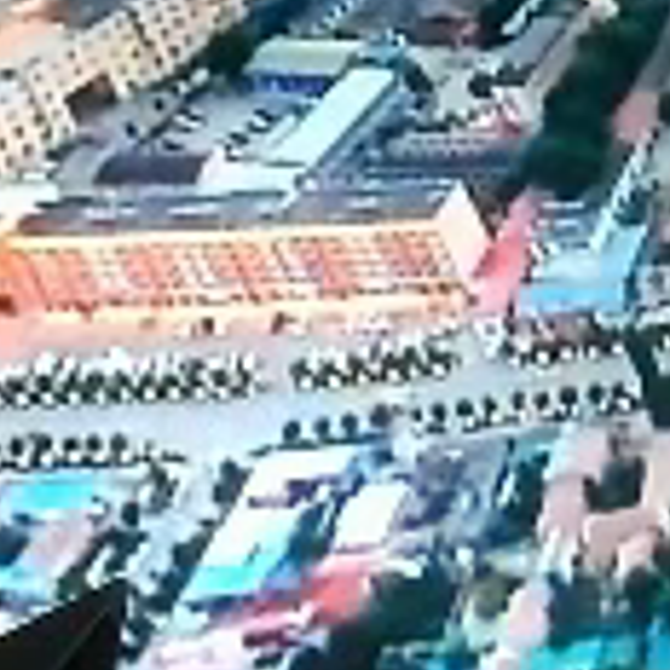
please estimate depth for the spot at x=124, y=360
around 28.0 cm
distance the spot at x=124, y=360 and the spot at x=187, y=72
around 6.9 cm
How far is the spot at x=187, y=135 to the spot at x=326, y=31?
around 4.3 cm
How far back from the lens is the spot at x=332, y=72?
around 31.3 cm
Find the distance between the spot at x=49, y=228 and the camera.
around 28.6 cm
